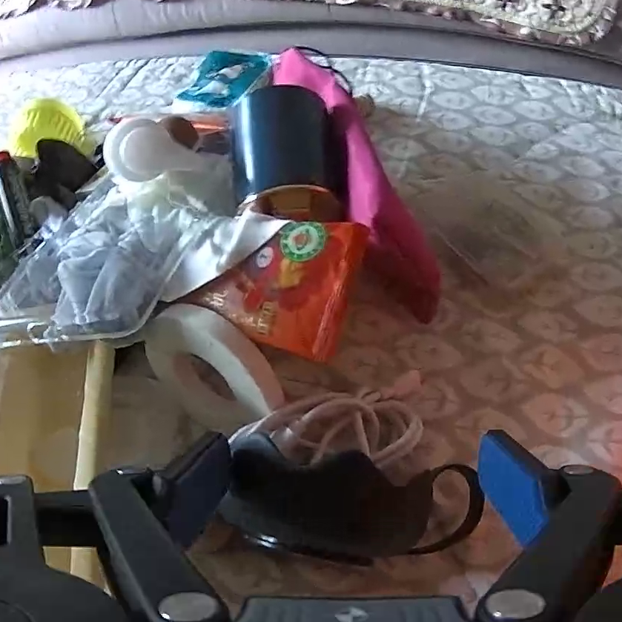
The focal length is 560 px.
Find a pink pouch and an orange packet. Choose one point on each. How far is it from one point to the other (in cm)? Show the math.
Pink pouch: pixel (385, 210), depth: about 19.6 cm
Orange packet: pixel (302, 293), depth: about 17.9 cm
Gap in the image plane: about 4.1 cm
Depth gap = 19.6 - 17.9 = 1.7 cm
Distance = sqrt(gap in the image plane^2 + depth gap^2) = sqrt(4.1^2 + 1.7^2) = 4.4 cm
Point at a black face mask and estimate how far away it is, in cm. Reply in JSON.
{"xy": [339, 508], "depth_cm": 13.3}
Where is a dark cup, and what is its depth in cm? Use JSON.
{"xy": [285, 152], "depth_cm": 20.5}
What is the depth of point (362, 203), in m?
0.196
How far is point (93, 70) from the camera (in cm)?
41.7
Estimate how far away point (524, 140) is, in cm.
32.5
